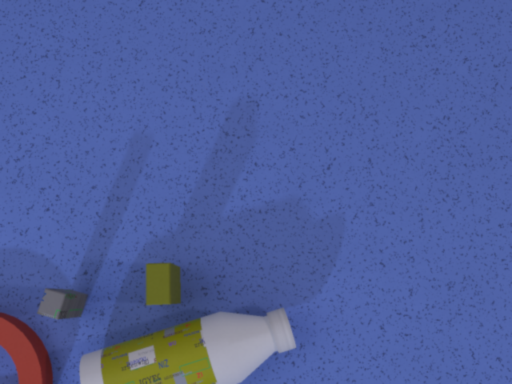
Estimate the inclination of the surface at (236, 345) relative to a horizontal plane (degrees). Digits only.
24
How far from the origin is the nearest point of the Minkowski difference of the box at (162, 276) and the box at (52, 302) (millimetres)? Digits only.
55
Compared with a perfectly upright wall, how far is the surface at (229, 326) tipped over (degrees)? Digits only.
47
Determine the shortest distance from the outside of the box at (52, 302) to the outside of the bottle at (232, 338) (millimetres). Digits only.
28
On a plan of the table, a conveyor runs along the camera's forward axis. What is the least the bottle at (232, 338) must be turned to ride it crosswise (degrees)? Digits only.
17
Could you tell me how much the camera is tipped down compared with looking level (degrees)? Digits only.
80
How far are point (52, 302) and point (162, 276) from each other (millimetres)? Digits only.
76
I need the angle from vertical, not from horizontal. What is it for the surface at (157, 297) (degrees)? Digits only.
90
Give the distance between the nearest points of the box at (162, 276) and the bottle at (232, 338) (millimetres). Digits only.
15
